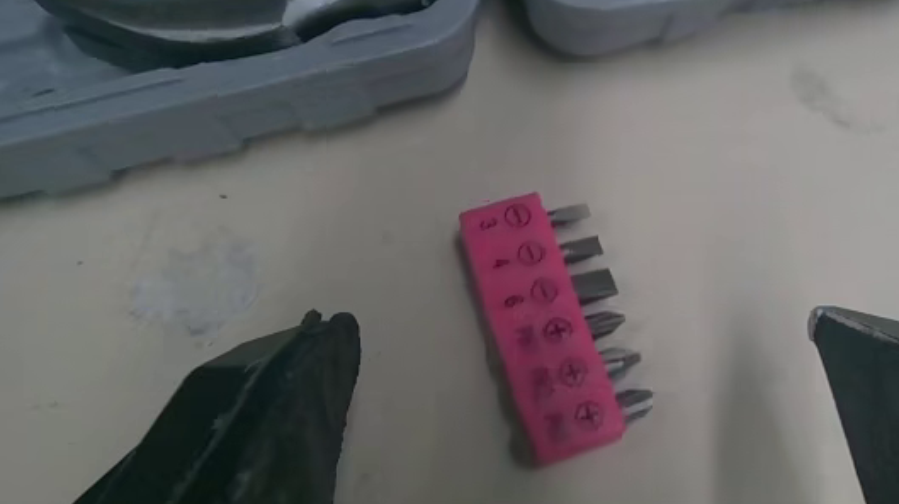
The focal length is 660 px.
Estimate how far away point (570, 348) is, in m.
0.109
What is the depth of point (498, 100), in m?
0.131
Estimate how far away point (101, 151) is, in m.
0.115
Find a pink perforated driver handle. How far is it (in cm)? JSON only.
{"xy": [561, 387], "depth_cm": 10.7}
